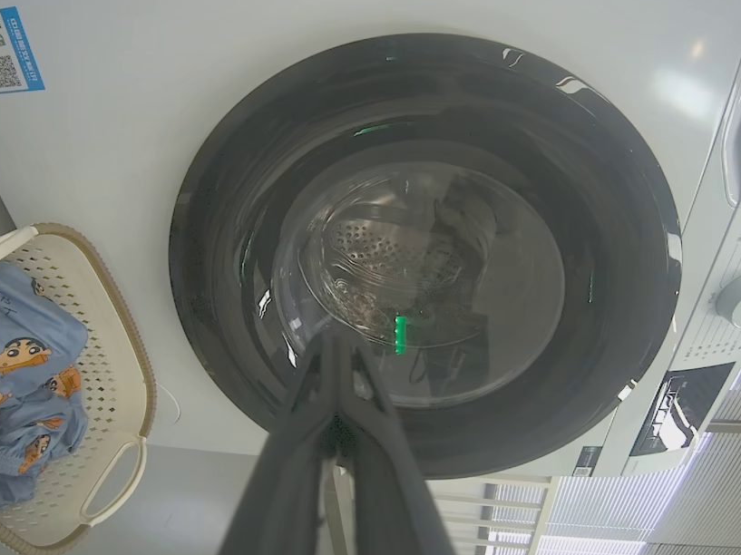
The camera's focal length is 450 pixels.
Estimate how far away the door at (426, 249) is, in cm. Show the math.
True size ~ 44.2 cm
Endpoints: (184, 178), (666, 320)
Size in pixels = sqrt((666 - 184)**2 + (320 - 178)**2) = 502 px
Distance from the camera = focal length * true size / size in pixels = 450 * 44.2 / 502 = 39.6 cm
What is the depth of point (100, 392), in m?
0.538
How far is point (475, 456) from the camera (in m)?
0.503
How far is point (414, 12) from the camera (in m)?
0.327
